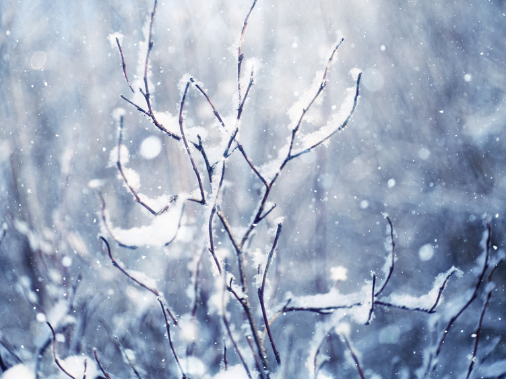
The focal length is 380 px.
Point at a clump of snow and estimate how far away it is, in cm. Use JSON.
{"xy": [426, 297], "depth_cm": 32.9}
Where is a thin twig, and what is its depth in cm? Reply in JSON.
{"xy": [261, 295], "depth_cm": 28.1}
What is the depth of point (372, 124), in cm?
39.3
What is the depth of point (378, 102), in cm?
39.5
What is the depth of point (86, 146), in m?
0.39
